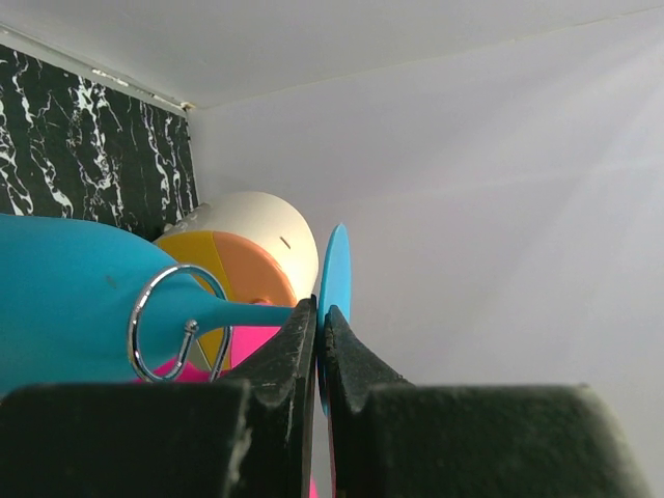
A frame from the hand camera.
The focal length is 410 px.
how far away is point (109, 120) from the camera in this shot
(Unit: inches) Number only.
23.5
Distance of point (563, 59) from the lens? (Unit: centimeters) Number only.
66.8
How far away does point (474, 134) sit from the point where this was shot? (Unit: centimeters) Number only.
70.9
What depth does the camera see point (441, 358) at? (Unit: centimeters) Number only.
74.9
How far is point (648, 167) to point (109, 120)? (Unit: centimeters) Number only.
83.6
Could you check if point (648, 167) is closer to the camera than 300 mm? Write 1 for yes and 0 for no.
0
